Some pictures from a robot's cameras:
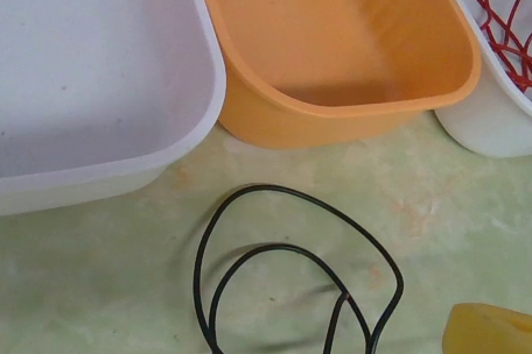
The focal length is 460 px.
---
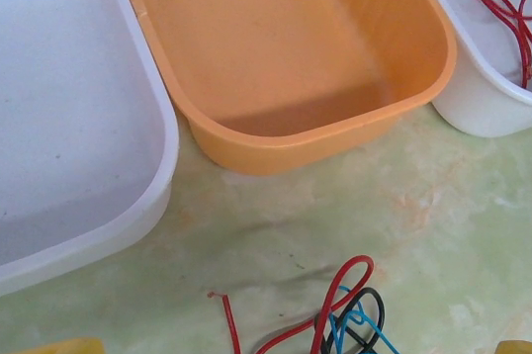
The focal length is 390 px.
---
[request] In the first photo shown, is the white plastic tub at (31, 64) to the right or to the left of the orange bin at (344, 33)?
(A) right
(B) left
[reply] (B) left
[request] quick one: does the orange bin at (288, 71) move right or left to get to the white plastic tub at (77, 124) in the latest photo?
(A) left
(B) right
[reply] (A) left
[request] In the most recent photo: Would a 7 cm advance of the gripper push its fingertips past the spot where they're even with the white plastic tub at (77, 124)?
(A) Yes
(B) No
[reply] (B) No
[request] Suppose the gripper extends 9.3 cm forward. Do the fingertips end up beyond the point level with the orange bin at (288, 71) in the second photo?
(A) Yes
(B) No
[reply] (B) No
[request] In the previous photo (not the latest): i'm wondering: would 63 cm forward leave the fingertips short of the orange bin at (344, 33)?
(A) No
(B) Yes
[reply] (A) No
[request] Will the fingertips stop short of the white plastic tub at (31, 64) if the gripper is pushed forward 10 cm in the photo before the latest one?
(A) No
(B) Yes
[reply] (B) Yes
